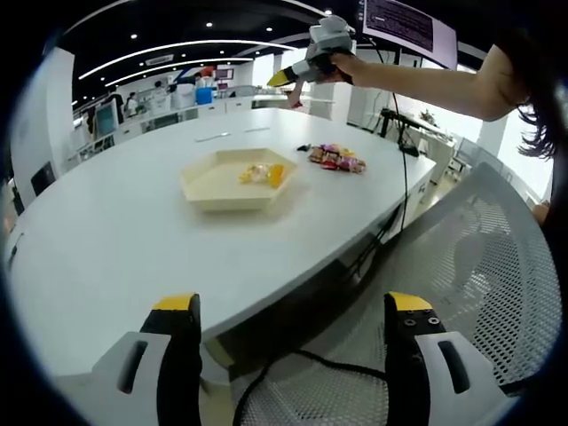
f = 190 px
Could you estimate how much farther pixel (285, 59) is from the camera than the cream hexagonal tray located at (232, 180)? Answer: 4040 millimetres
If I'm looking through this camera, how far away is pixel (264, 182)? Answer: 319 millimetres
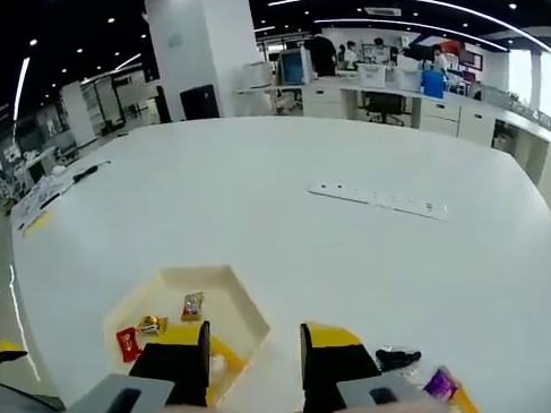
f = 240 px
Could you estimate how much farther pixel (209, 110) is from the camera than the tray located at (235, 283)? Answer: 2327 millimetres
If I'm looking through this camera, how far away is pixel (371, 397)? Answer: 49 millimetres
